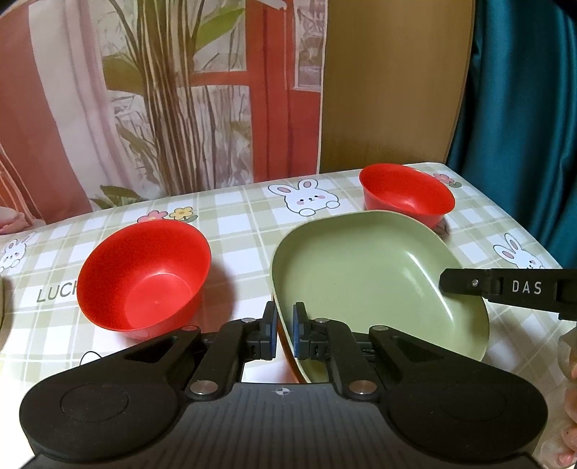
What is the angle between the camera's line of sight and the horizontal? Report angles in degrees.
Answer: 40
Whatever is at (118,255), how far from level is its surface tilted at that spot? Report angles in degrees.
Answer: 66
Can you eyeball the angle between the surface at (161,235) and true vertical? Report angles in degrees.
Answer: 27
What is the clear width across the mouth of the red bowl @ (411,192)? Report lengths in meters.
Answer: 0.108
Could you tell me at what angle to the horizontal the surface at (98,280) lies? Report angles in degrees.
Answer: 66
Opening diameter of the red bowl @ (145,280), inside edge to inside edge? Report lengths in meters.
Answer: 0.109
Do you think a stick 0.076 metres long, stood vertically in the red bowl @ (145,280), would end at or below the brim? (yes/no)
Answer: No
